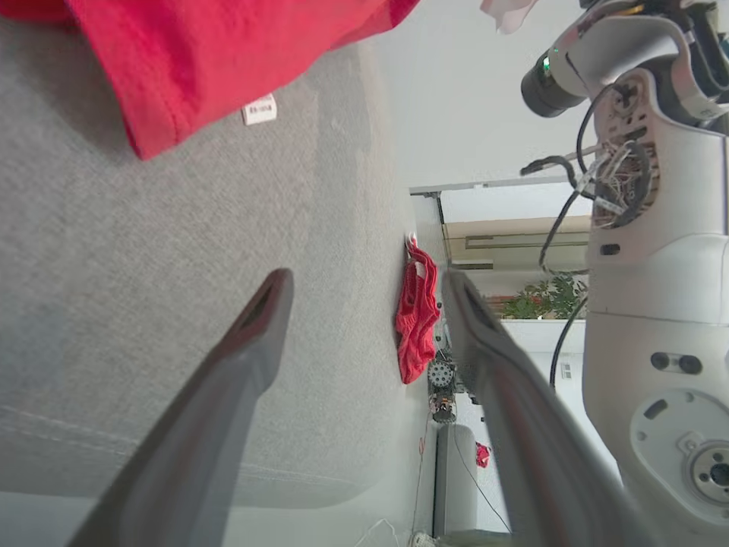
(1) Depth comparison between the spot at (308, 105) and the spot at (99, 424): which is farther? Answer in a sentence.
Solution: Of the spot at (308, 105) and the spot at (99, 424), the more remote from the camera is the spot at (308, 105).
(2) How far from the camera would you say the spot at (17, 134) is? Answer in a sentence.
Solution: The depth of the spot at (17, 134) is 0.094m.
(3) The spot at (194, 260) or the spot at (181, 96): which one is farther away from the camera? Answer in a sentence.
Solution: In this photo, of the spot at (194, 260) and the spot at (181, 96), the more distant one is the spot at (194, 260).
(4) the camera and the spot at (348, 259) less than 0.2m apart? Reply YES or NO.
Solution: NO
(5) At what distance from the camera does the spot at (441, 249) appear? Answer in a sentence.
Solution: From the viewpoint of this photo, the spot at (441, 249) is 3.700m away.
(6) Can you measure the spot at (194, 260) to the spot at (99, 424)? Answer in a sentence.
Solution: Between the spot at (194, 260) and the spot at (99, 424), the distance is 0.077m.
